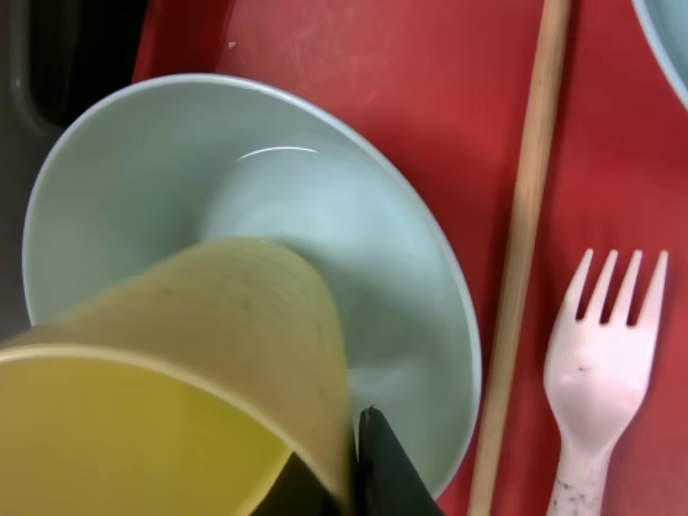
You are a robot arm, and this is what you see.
Tell me the distance from the camera to the point at (238, 107). (Unit: cm) Leave out the unit.
=> 12.0
What's the camera's distance to the point at (554, 314)? (Unit: cm) Leave out the unit.
=> 12.9
Say the depth of the point at (607, 127). (Unit: cm) Leave out the unit.
=> 11.2
Which is nearer to us in this shot, the point at (271, 373) or the point at (369, 102)?
=> point at (271, 373)
